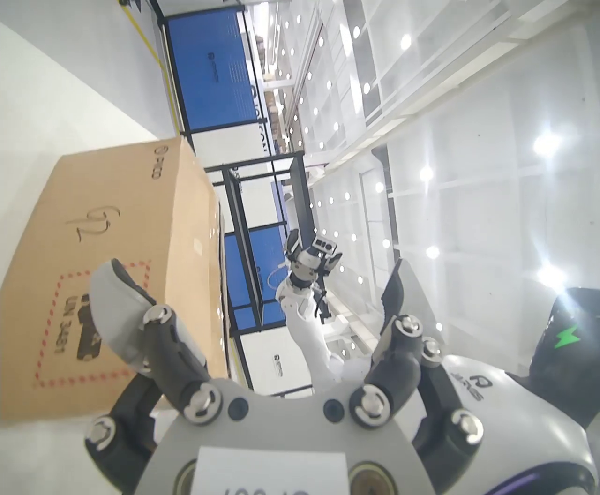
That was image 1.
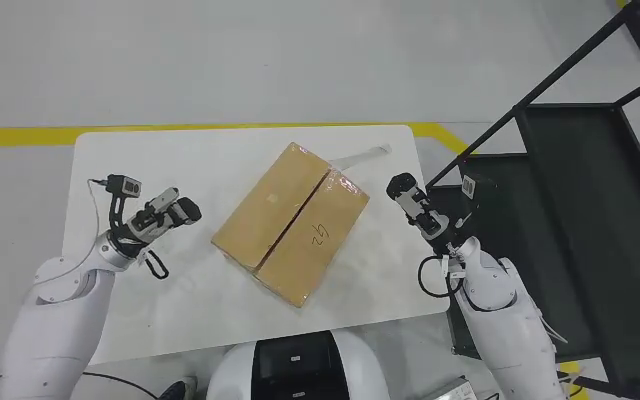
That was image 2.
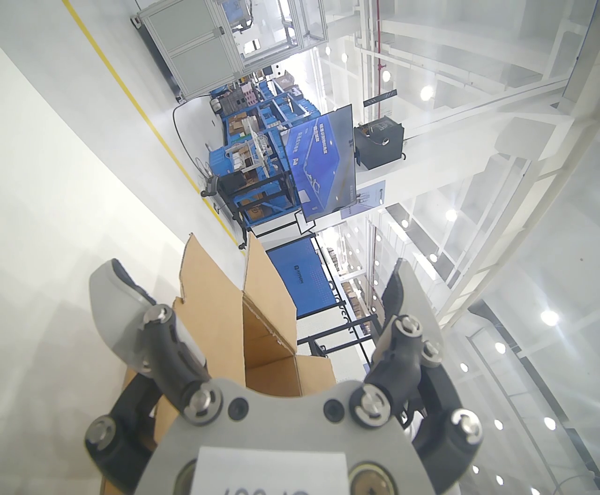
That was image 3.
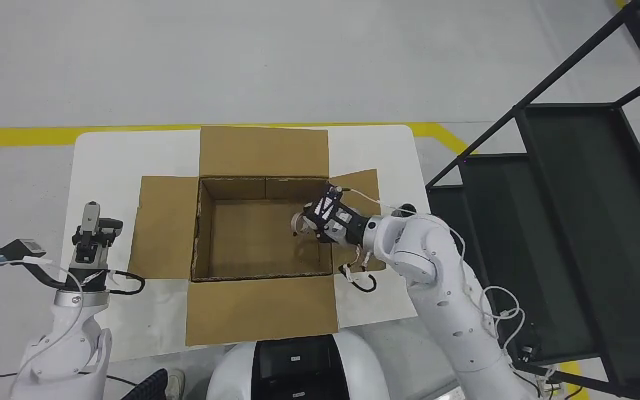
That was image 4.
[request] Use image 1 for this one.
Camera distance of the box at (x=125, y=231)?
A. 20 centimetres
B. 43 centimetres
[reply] A
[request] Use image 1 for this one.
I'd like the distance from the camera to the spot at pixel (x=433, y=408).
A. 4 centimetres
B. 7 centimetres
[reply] B
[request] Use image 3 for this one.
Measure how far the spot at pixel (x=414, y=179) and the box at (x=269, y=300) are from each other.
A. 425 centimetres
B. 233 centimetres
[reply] A
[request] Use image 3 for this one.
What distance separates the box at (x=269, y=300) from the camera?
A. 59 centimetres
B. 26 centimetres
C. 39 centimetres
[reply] C
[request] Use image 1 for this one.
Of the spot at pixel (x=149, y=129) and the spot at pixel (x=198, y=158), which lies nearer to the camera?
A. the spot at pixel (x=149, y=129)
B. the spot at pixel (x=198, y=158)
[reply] A
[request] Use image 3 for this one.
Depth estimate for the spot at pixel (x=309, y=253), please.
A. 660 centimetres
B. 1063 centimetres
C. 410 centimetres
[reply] C
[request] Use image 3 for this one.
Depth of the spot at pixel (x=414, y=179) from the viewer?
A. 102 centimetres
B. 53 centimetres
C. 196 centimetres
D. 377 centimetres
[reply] D
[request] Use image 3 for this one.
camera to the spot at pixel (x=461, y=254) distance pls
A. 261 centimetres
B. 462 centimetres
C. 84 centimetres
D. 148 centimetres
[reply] B
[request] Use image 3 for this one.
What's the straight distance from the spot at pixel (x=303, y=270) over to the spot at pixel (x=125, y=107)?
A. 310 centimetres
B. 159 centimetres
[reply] A
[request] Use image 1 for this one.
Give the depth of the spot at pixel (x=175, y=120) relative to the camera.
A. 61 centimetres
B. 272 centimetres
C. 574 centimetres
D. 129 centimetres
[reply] B
